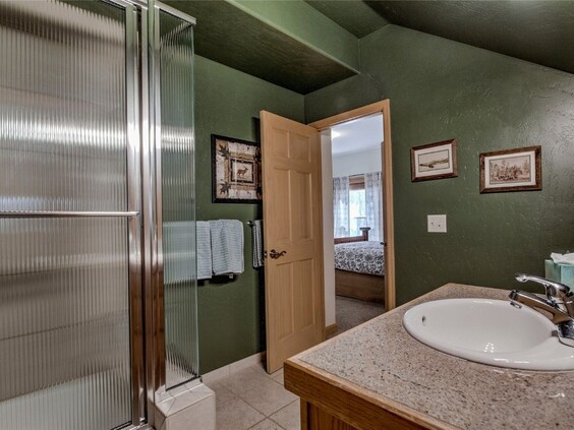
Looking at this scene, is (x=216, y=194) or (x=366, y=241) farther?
(x=366, y=241)

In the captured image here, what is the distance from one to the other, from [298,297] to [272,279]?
0.41 metres

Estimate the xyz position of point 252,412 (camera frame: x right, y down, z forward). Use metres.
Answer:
(-0.22, 1.25, 1.86)

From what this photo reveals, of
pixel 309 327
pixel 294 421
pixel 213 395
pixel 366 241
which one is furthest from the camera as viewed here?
pixel 366 241

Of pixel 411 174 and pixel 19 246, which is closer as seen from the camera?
pixel 19 246

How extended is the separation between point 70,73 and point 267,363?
2.21 m

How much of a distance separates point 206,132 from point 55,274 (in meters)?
1.37

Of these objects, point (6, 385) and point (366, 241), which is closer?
point (6, 385)

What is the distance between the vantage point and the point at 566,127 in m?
1.65

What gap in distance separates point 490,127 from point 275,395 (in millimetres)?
2254

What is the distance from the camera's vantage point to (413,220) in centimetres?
223

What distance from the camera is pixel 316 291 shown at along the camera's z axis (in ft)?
9.13

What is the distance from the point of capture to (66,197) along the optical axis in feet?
3.94

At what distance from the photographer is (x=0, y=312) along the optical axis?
3.45 feet

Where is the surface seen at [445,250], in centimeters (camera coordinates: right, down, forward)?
(109, 25, 209)

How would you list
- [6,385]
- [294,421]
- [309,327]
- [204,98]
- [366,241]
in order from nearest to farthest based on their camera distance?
[6,385] < [294,421] < [204,98] < [309,327] < [366,241]

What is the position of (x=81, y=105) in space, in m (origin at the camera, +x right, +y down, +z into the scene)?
(-0.88, -0.47, 1.23)

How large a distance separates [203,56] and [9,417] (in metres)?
2.25

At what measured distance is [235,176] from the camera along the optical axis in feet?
7.72

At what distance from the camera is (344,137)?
5.52 m

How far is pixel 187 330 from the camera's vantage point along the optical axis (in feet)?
5.04

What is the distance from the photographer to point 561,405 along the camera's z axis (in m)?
0.57

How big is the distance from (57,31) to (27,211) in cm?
74
